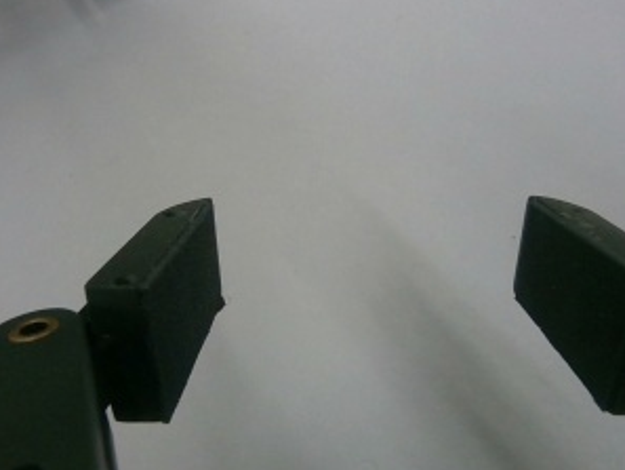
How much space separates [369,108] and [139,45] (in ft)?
0.528

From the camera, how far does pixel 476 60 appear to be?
20.4 cm

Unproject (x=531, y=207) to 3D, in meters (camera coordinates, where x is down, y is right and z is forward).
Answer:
(-0.006, 0.047, 0.095)

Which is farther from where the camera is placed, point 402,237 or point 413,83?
point 413,83

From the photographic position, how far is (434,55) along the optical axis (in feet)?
0.696

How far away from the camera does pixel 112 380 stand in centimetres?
7.5

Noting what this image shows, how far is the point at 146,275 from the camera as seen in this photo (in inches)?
2.90

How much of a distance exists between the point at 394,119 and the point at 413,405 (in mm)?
119

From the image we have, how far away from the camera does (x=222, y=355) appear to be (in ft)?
0.533

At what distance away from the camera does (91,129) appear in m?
0.251

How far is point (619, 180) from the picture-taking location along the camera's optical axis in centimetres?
15.6

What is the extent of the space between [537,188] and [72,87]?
0.854ft

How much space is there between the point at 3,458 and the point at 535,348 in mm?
131

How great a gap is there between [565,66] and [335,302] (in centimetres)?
14.1

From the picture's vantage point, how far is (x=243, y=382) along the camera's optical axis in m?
0.155

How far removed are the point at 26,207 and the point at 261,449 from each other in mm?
174

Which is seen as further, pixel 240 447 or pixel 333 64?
pixel 333 64

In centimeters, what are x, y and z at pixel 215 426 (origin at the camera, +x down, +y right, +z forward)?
(6.2, -3.1, 14.9)

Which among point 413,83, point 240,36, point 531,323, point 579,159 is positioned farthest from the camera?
point 240,36

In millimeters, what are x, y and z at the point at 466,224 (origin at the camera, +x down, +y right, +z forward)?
(-4, 56, 163)

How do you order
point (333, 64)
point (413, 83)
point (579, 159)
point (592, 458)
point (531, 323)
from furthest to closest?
point (333, 64), point (413, 83), point (579, 159), point (531, 323), point (592, 458)

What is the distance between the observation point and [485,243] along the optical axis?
157mm

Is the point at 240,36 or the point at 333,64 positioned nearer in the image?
the point at 333,64
